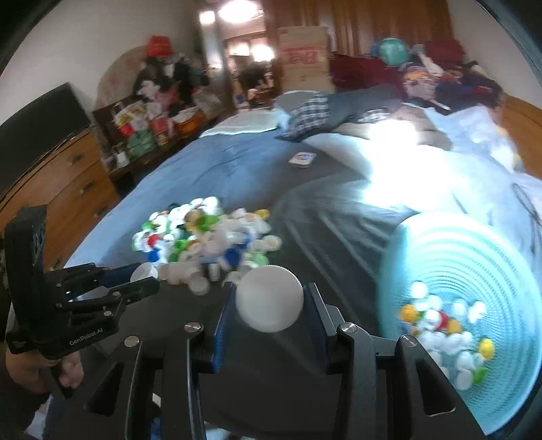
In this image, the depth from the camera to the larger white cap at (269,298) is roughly 10.5 cm.
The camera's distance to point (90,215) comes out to 88.8 cm.
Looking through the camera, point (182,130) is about 145.5 cm away.
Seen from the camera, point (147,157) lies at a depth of 123.4 cm.
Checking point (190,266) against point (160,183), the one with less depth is point (190,266).
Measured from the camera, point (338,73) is 112.8 cm away.
